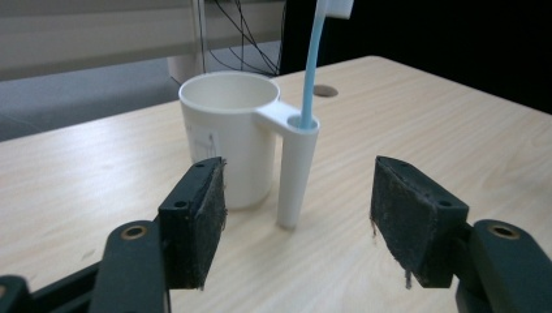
* **nearest to cam (the cup @ (228, 137)|the spot at (56, 51)):** The cup @ (228, 137)
* **range to the spot at (371, 284):** 198 mm
* **depth excess of the spot at (240, 93) over the spot at (305, 260):** 40 mm
